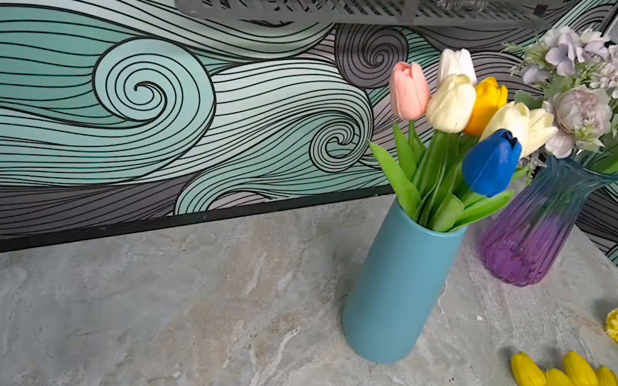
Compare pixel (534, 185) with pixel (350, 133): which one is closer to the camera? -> Pixel (534, 185).
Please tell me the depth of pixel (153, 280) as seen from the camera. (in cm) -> 51.5 centimeters.
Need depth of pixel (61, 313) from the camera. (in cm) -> 47.3 centimeters.
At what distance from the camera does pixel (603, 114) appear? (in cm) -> 34.3 centimeters.
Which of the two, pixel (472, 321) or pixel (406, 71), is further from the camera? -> Pixel (472, 321).
